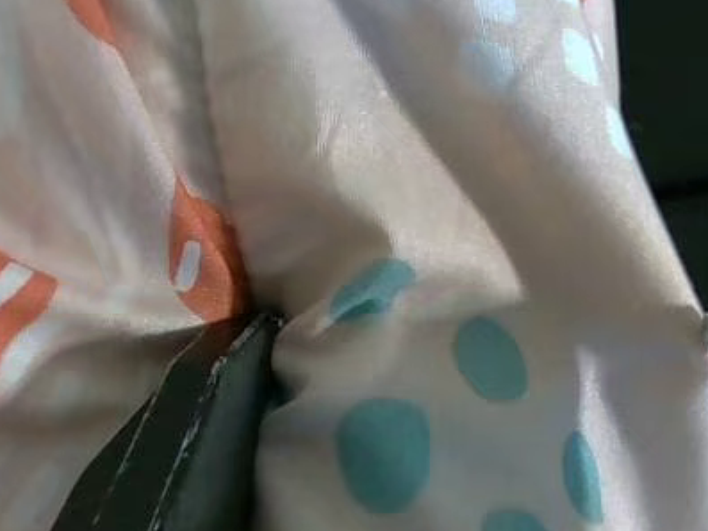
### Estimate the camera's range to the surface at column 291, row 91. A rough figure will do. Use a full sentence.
Seen from the camera, the surface at column 291, row 91 lies at a depth of 9 cm.

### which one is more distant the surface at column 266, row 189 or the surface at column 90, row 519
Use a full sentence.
In terms of distance to the camera, between the surface at column 266, row 189 and the surface at column 90, row 519 the larger belongs to the surface at column 266, row 189.

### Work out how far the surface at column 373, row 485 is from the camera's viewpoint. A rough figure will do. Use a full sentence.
The distance between the camera and the surface at column 373, row 485 comes out to 9 cm.

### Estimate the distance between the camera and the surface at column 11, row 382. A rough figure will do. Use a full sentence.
The distance between the lens and the surface at column 11, row 382 is 9 cm.

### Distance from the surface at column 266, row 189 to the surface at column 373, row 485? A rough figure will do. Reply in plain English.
Straight-line distance, the surface at column 373, row 485 to the surface at column 266, row 189: 4 cm.

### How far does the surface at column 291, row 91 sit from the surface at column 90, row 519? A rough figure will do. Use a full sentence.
As the crow flies, the surface at column 90, row 519 to the surface at column 291, row 91 is 5 cm.

